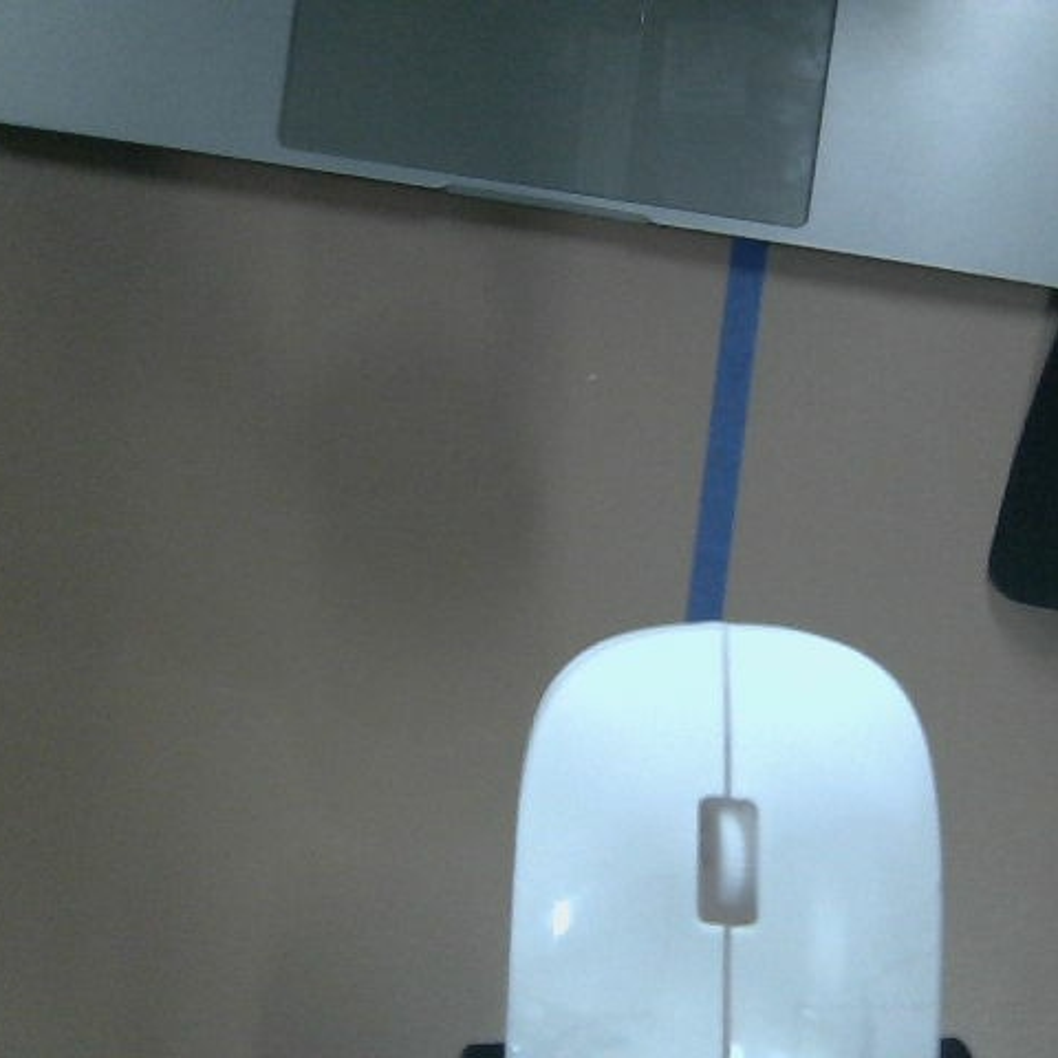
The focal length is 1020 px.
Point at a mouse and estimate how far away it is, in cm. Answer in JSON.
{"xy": [730, 869], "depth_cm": 12.1}
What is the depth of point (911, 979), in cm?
12.1
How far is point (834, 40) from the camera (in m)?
0.272
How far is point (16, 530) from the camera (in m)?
0.261
